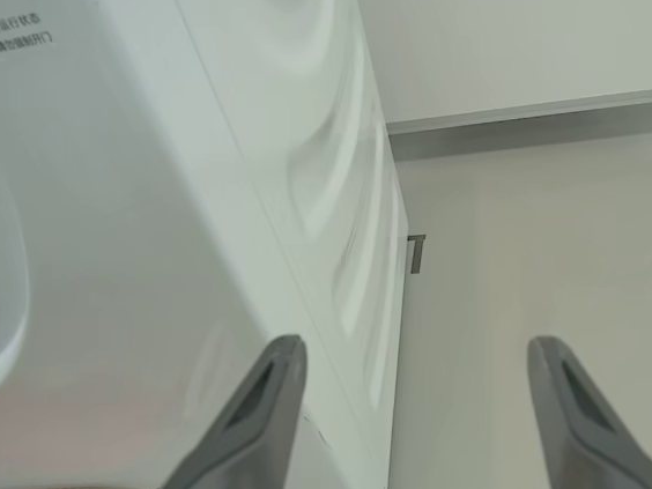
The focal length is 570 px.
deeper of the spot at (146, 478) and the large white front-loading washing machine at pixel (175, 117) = The spot at (146, 478)
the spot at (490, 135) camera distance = 0.912 m
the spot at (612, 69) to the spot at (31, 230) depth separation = 0.487 m
